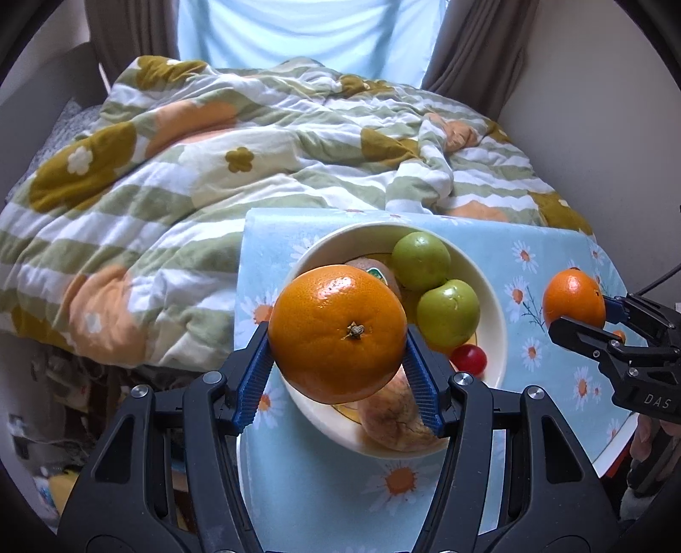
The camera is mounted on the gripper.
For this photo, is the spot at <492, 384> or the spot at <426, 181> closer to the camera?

The spot at <492, 384> and the spot at <426, 181> differ in depth, and the closer of them is the spot at <492, 384>.

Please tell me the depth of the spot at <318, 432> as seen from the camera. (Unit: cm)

The spot at <318, 432> lies at roughly 17 centimetres from the camera.

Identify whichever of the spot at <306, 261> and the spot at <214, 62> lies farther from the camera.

Comparing the spot at <306, 261> with the spot at <214, 62>, the object at greater depth is the spot at <214, 62>.

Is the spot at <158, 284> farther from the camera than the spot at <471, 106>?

No

